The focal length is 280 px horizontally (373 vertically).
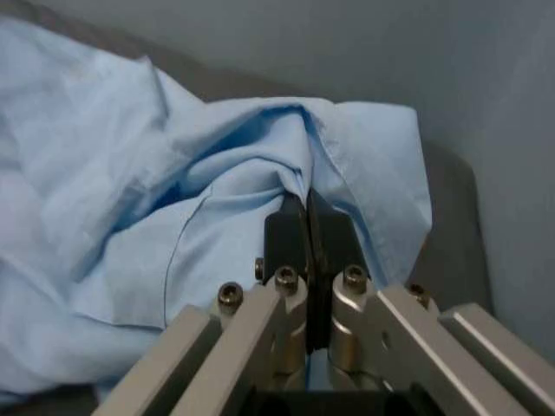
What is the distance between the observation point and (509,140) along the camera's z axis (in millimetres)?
338

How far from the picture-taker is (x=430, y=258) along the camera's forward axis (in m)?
0.297

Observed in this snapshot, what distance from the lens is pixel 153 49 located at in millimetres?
531

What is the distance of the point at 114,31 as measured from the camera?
55.4 cm
